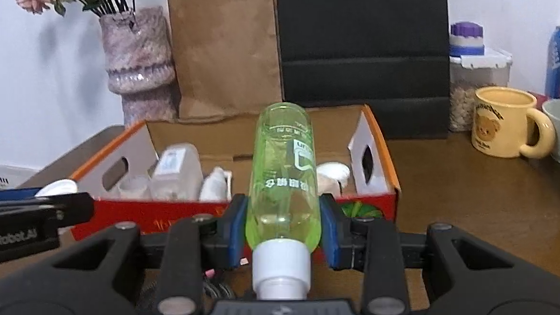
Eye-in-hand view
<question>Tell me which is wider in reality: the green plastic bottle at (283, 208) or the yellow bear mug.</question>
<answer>The yellow bear mug.</answer>
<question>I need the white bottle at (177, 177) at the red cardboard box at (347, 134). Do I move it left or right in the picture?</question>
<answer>Right.</answer>
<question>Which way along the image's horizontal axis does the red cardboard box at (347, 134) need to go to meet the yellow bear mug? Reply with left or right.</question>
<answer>Right.</answer>
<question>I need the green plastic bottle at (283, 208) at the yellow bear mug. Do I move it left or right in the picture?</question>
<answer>Right.</answer>
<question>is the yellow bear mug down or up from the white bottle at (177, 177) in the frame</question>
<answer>Up.</answer>
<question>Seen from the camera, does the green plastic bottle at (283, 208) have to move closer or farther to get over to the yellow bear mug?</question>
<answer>Farther.</answer>
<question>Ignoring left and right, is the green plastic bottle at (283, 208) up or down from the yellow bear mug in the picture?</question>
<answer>Down.</answer>
